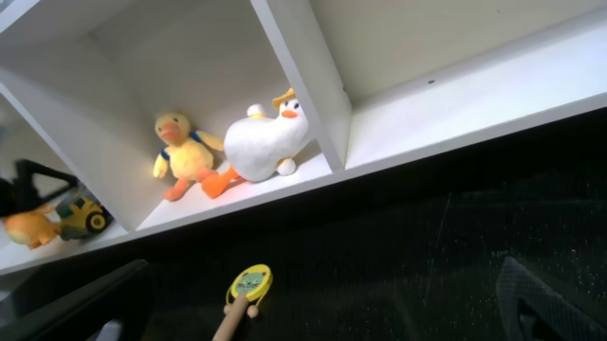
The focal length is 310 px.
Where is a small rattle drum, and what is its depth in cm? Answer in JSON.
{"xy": [249, 288], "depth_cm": 34.3}
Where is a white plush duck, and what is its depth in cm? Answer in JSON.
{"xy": [266, 140], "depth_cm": 34.0}
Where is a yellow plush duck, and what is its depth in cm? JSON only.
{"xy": [188, 157], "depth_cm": 45.6}
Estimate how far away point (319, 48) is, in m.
0.369
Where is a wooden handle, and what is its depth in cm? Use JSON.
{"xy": [229, 326], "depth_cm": 30.7}
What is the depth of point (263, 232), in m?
0.449
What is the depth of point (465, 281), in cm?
25.4
